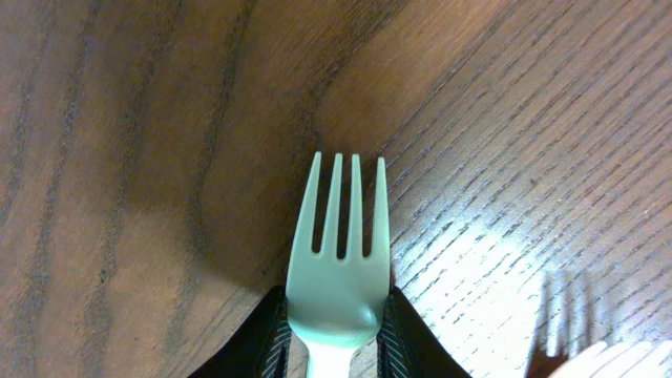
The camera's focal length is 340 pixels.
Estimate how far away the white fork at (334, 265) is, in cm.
8.2
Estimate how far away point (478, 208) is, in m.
0.087
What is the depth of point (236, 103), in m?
0.082
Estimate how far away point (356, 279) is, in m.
0.083
